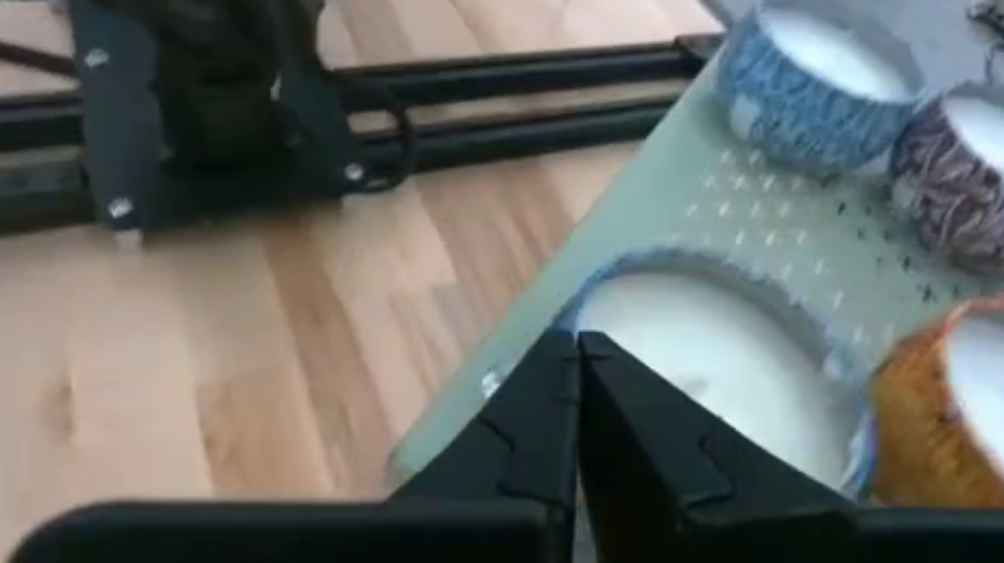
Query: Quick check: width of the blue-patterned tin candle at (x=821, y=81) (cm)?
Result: 5.8 cm
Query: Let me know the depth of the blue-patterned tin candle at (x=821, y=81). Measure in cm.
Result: 19.8 cm
